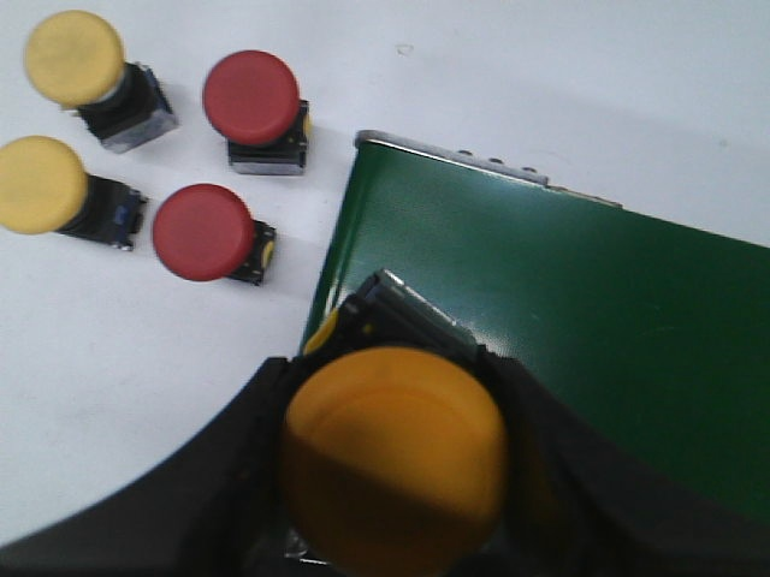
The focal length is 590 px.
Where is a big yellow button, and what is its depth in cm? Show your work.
Pixel: (395, 454)
Endpoints: (282, 461), (507, 461)
Size in the image = 507 − 282 = 225 px
Physical size ≈ 3.7 cm
Depth = focal length × physical size / size in the image = 590 × 3.7 / 225 = 9.7 cm
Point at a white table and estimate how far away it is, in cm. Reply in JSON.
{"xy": [122, 361], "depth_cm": 29.1}
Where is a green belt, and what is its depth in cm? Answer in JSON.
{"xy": [578, 313], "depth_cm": 23.8}
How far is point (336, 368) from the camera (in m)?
0.100
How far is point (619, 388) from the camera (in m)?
0.235
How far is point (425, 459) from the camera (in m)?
0.094
